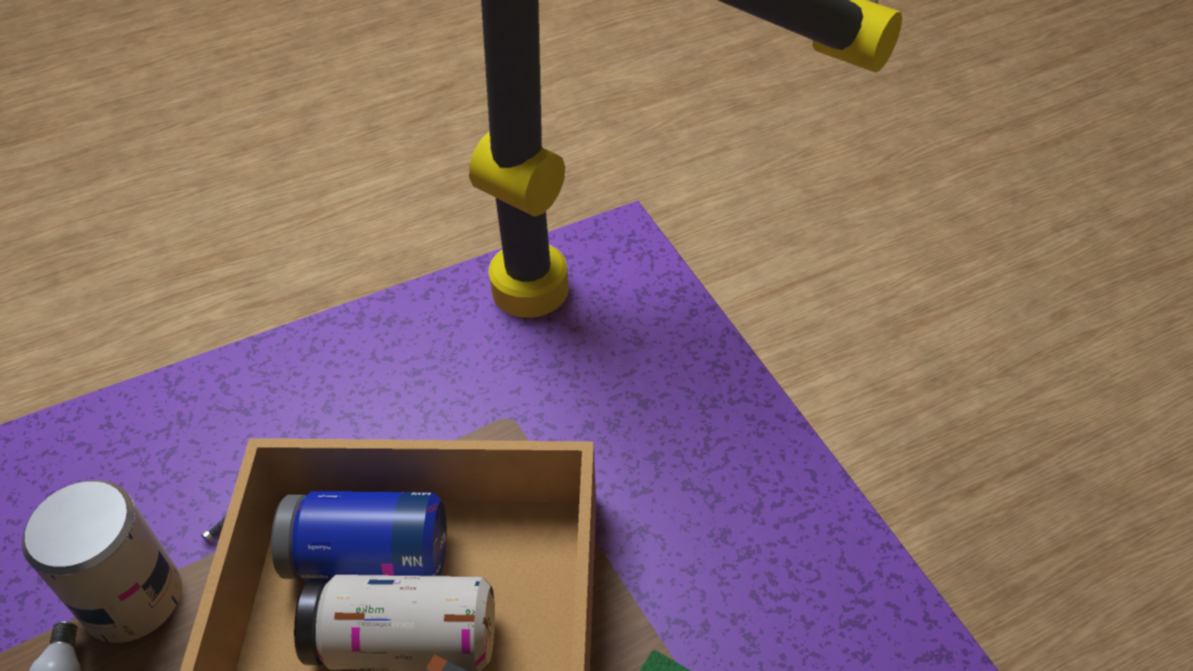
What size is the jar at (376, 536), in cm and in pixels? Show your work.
Physical span ~ 12.3 cm
Edge pixels: (271, 536), (445, 536)
Apparent span = 445 - 271 = 174 px
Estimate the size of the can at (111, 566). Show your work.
Physical span ~ 12.4 cm
Edge pixels: (50, 495), (161, 624)
Apparent span = sqrt((161 - 50)**2 + (624 - 495)**2) = 170 px
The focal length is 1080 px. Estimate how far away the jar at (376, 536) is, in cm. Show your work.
Depth = focal length * physical span / apparent span = 1080 * 12.3 / 174 = 76.3 cm
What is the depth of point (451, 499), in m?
0.853
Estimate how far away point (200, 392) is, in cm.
94.0
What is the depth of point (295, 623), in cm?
72.8
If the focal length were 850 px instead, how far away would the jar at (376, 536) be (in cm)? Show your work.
Depth = focal length * physical span / apparent span = 850 * 12.3 / 174 = 60.1 cm
